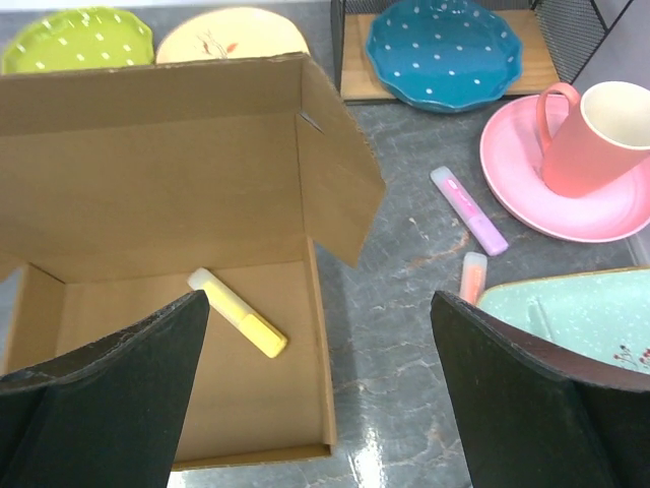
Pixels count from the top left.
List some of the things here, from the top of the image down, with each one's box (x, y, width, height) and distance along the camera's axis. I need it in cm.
- blue polka dot bowl: [366, 0, 157, 113], 51.0 cm
- black mesh organizer: [331, 0, 303, 90], 48.8 cm
- beige plate: [156, 7, 153, 56], 54.4 cm
- light green tray: [2, 7, 152, 66], 54.4 cm
- cardboard box: [0, 55, 385, 413], 26.0 cm
- pink mug: [536, 81, 114, 117], 40.4 cm
- pink plate: [480, 96, 170, 147], 47.1 cm
- purple highlighter: [430, 167, 79, 89], 41.0 cm
- orange highlighter: [459, 252, 29, 53], 40.0 cm
- yellow highlighter: [188, 268, 99, 90], 37.0 cm
- light green tray: [478, 268, 172, 106], 38.3 cm

